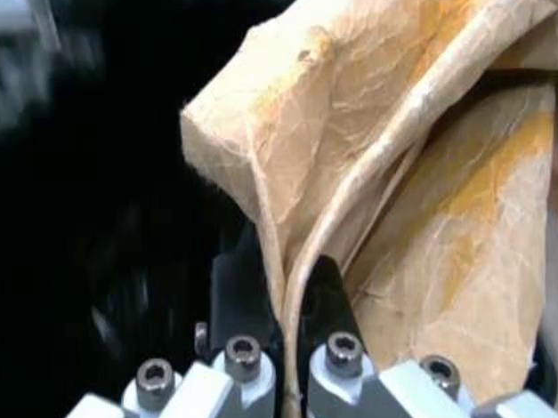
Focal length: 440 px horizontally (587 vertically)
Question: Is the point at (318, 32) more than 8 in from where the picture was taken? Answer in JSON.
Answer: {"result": false}

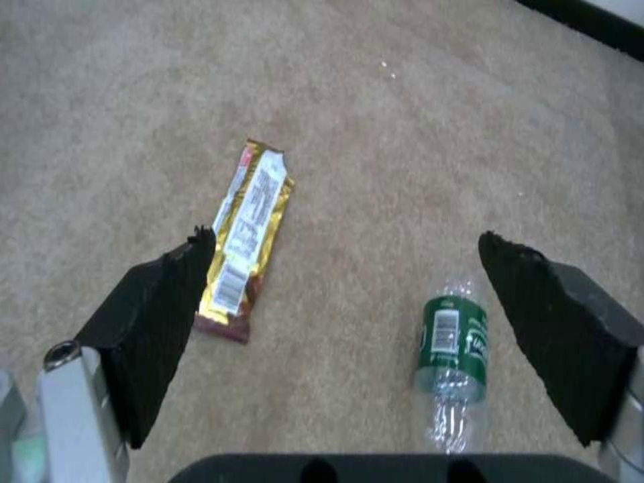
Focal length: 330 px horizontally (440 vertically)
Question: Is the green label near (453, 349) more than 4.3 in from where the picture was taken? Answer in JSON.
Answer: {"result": true}

